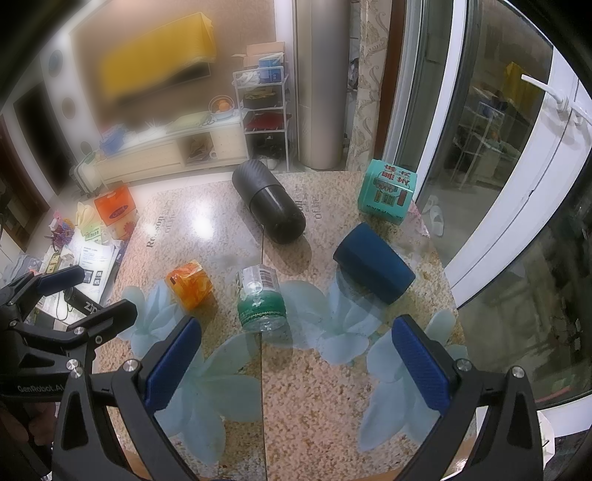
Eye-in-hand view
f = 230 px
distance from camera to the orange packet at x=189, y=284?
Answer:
27.0 cm
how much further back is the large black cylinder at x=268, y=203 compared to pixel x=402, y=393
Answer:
11.5 cm
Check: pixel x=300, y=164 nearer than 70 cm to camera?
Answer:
no
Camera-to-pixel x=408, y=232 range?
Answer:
35.5 cm
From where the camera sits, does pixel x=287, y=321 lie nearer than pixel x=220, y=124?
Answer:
yes
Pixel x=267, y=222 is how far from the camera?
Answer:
32.6 cm
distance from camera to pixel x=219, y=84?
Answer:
140.4 cm
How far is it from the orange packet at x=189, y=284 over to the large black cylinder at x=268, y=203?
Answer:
15.9 cm
